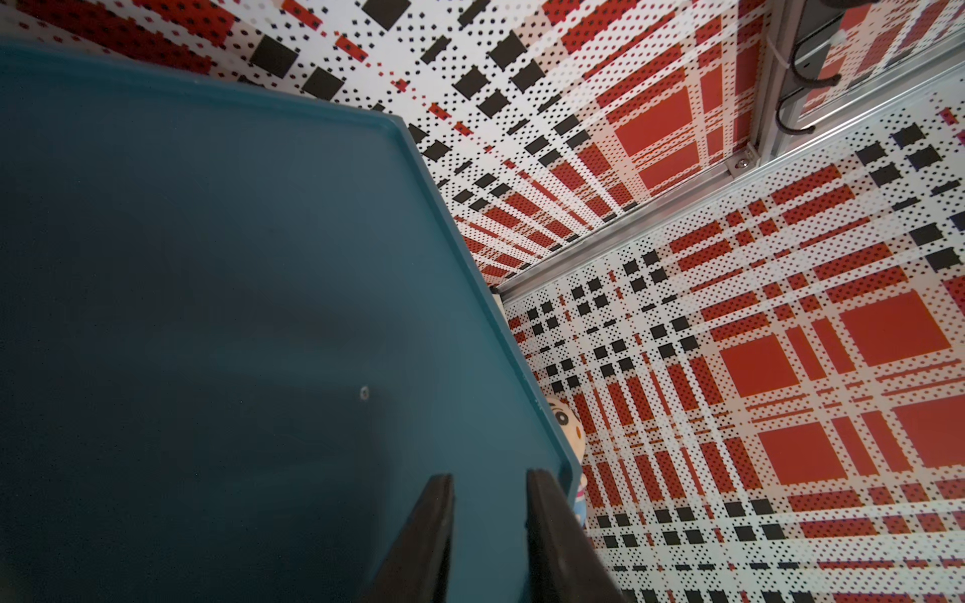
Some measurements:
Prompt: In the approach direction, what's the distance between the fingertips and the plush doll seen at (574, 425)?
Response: about 0.292 metres

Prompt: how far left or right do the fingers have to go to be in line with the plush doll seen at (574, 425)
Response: 0.130 metres to the right

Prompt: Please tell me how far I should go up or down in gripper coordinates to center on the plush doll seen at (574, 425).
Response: 0.284 metres down

